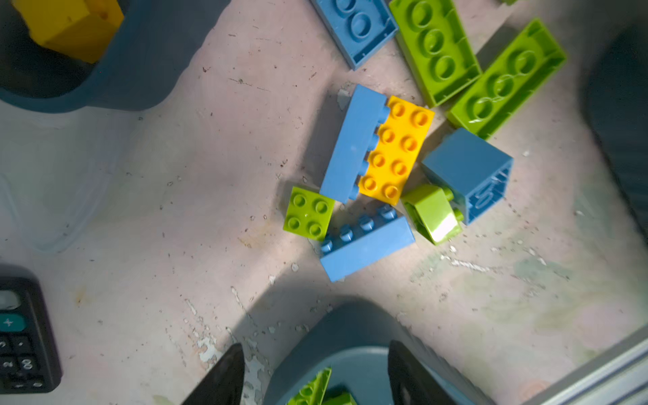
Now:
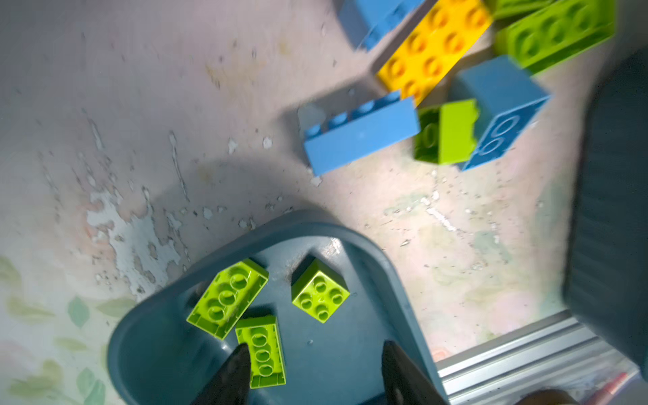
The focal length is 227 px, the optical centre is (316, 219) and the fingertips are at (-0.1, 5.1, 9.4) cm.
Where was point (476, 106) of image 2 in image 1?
[445, 191]
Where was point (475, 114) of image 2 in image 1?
[448, 195]
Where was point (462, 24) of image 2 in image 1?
[409, 127]
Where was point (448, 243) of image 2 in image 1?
[488, 283]
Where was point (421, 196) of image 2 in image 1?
[439, 255]
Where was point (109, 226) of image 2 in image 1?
[214, 359]
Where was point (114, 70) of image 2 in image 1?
[189, 265]
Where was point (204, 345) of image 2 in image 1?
out of view
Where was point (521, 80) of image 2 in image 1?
[482, 150]
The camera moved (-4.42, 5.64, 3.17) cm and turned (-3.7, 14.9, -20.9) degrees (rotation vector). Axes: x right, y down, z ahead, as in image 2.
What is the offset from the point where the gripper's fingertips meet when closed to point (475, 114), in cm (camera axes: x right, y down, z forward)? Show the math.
Match in image 1: (448, 195)
Lens distortion: small
Without the rotation = (448, 195) rotated by (3.7, -14.9, 20.9) degrees = (382, 217)
Shift in y = 217 − 114 = 103 px
Pixels from centre = 217 − 219 = -2 px
Depth = (focal length × move down − pixels from centre × move ahead) ÷ shift = (227 × 5.64 − (-2) × 3.17) ÷ 103 = (1280.28 − (-6.34)) ÷ 103 = 1286.62 ÷ 103 = 12.5 cm
Right of the camera ≈ 8.8 cm
Down from the camera ≈ -5.4 cm
Offset = (right, down, depth) − fingertips = (8.8, -5.4, 12.5) − (-0.1, 5.1, 9.4) = (8.9, -10.5, 3.1) cm
If I closed now, would that point be between the fingertips? no
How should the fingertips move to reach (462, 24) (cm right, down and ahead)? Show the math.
Match in image 1: (409, 127)
Lens distortion: small
Without the rotation = (409, 127) rotated by (3.7, -14.9, 20.9) degrees = (375, 145)
Shift in y = 145 − 24 = 121 px
Pixels from centre = 145 − 219 = -74 px
Depth = (focal length × move down − pixels from centre × move ahead) ÷ shift = (227 × 5.64 − (-74) × 3.17) ÷ 121 = (1280.28 − (-234.58)) ÷ 121 = 1514.86 ÷ 121 = 12.5 cm
Right of the camera ≈ 8.0 cm
Down from the camera ≈ -10.0 cm
Offset = (right, down, depth) − fingertips = (8.0, -10.0, 12.5) − (-0.1, 5.1, 9.4) = (8.1, -15.1, 3.1) cm
If I closed now, would that point be between the fingertips? no
